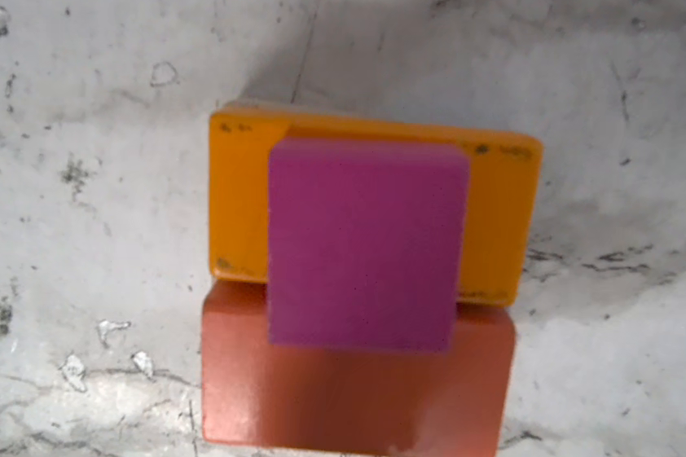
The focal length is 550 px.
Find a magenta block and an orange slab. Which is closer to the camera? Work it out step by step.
Magenta block: at (365, 199), depth ≈ 8.1 cm
Orange slab: at (376, 403), depth ≈ 10.7 cm
Depths: 8.1 < 10.7
Closer: magenta block
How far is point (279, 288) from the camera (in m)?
0.086
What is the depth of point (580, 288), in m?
0.130
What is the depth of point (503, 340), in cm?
10.2
